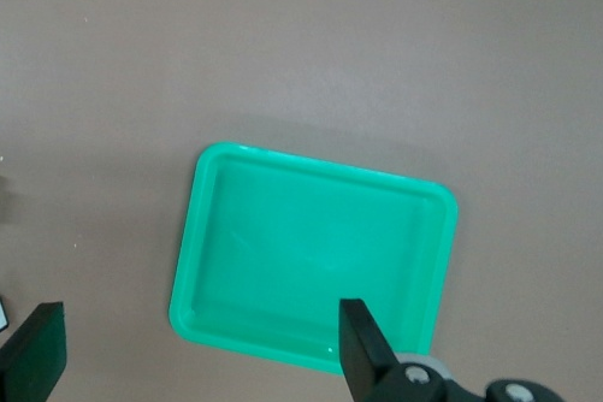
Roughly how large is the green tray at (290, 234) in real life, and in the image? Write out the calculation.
Physical size ≈ 33.2 cm
Edge pixels: (183, 238), (441, 289)
Apparent size = √((441 - 183)² + (289 - 238)²) = 263 px
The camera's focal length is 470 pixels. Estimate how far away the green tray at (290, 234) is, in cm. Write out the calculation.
Distance from the camera = focal length × physical size / apparent size = 470 × 33.2 / 263 = 59.3 cm
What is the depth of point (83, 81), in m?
0.632
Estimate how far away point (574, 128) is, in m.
0.589
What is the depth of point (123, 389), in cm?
63.7
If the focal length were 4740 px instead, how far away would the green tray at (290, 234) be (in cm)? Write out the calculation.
Distance from the camera = focal length × physical size / apparent size = 4740 × 33.2 / 263 = 598.4 cm
